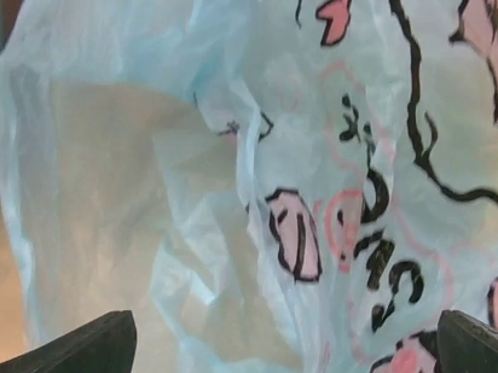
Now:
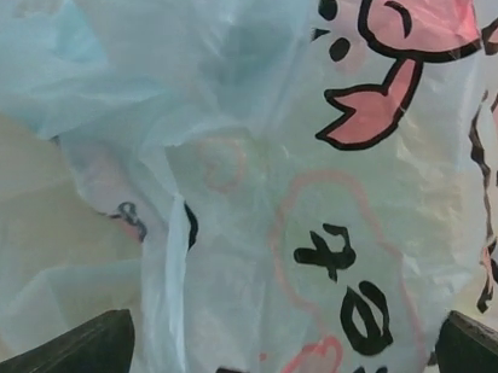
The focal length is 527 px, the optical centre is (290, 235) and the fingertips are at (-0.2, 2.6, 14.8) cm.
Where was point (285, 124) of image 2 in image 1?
[306, 46]
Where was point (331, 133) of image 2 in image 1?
[327, 38]
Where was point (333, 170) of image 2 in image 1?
[333, 62]
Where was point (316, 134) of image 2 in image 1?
[320, 43]
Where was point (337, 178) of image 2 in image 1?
[336, 65]
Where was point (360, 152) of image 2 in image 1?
[341, 42]
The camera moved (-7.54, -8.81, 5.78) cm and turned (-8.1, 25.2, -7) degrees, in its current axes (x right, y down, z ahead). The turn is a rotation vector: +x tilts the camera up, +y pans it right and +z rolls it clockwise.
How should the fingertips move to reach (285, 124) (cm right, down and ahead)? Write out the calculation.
Match in image 1: (306, 46)
Lens distortion: small
Corrected for the turn = (306, 46) rotated by (8.1, -25.2, 7) degrees = (87, -76)
Shift in y = -76 - 124 = -200 px
Pixels from centre = -76 - 235 = -311 px
Depth = (focal length * move down - pixels from centre * move ahead) / shift = (527 * (-8.81) - (-311) * 5.78) / (-200) = (-4642.87 - (-1797.58)) / (-200) = -2845.29 / (-200) = 14.2 cm
Right of the camera = (x - centre x) * depth / focal length = (285 - 290) * 14.2 / 527 = -0.1 cm
Down from the camera = (y - centre y) * depth / focal length = (124 - 235) * 14.2 / 527 = -3.0 cm
From the fingertips = (right, down, depth) - fingertips = (-0.1, -3.0, 14.2) - (-0.2, 2.6, 14.8) = (0.1, -5.6, -0.6) cm
Between the fingers? no
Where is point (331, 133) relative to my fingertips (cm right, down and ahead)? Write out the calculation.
Match in image 1: (327, 38)
Lens distortion: small
Corrected for the turn = (327, 38) rotated by (8.1, -25.2, 7) degrees = (113, -77)
Shift in x = 113 - 331 = -218 px
Pixels from centre = 113 - 290 = -177 px
Depth = (focal length * move right - pixels from centre * move ahead) / shift = (527 * (-7.54) - (-177) * 5.78) / (-218) = (-3973.58 - (-1023.06)) / (-218) = -2950.52 / (-218) = 13.5 cm
Right of the camera = (x - centre x) * depth / focal length = (331 - 290) * 13.5 / 527 = 1.1 cm
Down from the camera = (y - centre y) * depth / focal length = (133 - 235) * 13.5 / 527 = -2.6 cm
From the fingertips = (right, down, depth) - fingertips = (1.1, -2.6, 13.5) - (-0.2, 2.6, 14.8) = (1.3, -5.2, -1.3) cm
Between the fingers? no
